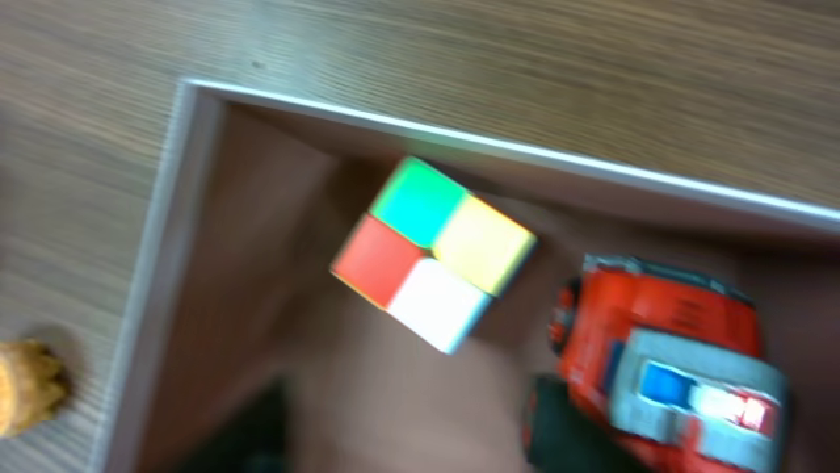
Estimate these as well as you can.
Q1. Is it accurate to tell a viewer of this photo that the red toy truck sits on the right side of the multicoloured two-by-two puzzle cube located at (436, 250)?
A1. yes

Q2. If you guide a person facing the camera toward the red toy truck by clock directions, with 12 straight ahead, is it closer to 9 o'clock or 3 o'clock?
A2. 9 o'clock

